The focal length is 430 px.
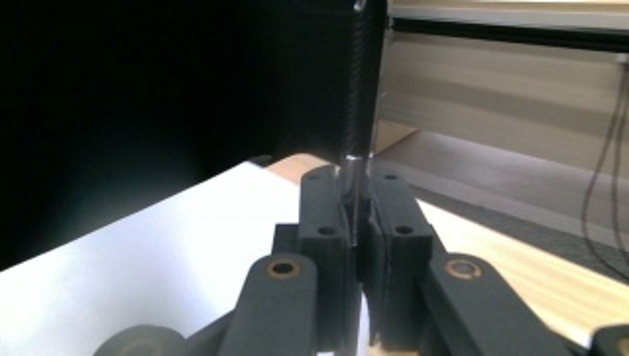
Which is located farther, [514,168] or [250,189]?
[514,168]

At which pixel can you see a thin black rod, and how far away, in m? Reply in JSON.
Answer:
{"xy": [364, 65], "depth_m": 0.082}

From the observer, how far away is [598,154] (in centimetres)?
127.0

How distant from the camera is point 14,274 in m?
0.451

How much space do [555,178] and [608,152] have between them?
0.481 metres

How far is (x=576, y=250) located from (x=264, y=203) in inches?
51.65

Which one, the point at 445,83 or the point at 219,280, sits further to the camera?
the point at 445,83

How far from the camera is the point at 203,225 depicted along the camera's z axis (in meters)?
0.499

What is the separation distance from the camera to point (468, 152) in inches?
78.96

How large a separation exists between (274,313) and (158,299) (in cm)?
37.7

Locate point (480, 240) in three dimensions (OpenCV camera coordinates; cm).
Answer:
(18.0, 6.8, 46.2)

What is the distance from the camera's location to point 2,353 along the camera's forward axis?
14.12 inches

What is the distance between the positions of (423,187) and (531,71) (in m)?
0.644

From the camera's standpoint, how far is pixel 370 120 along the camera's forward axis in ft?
0.283

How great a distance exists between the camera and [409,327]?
3.20 inches

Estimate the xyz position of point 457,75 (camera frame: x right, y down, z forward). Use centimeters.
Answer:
(50.5, -36.2, 150.7)

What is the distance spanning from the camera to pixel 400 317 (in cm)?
8.1

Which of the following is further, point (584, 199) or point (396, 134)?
point (396, 134)
